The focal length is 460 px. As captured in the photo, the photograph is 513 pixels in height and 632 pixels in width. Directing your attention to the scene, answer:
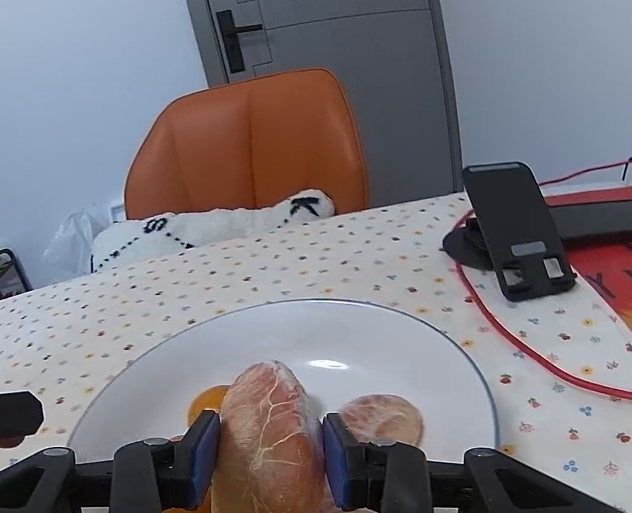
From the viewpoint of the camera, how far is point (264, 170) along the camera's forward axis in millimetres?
809

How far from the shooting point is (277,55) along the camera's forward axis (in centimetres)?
153.7

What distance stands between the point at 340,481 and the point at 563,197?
484 mm

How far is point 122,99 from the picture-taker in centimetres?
153.1

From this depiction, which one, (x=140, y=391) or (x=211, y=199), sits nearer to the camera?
(x=140, y=391)

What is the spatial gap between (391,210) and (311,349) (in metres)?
0.27

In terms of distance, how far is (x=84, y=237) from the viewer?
148.8cm

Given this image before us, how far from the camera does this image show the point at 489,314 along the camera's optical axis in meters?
0.29

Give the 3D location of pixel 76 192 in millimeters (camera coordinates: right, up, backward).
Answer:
(-935, 276, -1640)

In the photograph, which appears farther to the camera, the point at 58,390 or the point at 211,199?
the point at 211,199

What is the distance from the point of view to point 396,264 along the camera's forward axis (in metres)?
0.39

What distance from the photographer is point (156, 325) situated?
36.8cm

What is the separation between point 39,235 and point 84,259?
1.283ft

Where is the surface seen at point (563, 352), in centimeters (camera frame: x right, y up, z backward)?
(15.4, -5.4, -25.1)

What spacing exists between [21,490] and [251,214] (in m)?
0.69

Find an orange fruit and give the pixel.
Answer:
(208, 401)

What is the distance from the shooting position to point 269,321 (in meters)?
0.28

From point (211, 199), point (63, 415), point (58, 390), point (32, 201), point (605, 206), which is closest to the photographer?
point (63, 415)
